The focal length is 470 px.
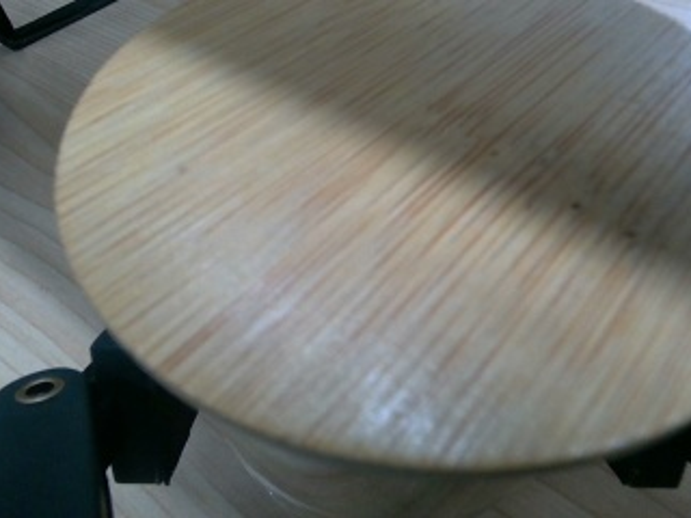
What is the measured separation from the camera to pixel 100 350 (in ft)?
0.246

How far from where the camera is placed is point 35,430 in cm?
6.1

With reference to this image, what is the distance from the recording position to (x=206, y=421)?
0.116 metres

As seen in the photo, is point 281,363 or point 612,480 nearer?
point 281,363

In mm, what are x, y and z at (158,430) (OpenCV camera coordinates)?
(-31, 29, 78)

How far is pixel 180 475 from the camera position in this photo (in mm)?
109

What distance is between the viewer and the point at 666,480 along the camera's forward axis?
8.0cm

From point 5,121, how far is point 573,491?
23.4 centimetres

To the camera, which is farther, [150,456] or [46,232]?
[46,232]

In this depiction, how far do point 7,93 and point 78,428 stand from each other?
0.200m

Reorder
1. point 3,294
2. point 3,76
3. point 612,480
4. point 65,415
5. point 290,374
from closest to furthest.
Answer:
point 290,374
point 65,415
point 612,480
point 3,294
point 3,76

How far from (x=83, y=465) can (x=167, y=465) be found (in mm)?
27

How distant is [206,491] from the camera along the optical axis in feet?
0.352

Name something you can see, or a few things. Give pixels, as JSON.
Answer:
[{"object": "round wooden lid", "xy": [428, 227]}]

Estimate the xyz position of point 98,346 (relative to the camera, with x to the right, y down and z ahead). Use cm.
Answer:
(-4.0, 1.4, 7.5)

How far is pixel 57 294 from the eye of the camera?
13.8 centimetres

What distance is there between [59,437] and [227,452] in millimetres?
58

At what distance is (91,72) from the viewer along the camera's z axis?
209mm
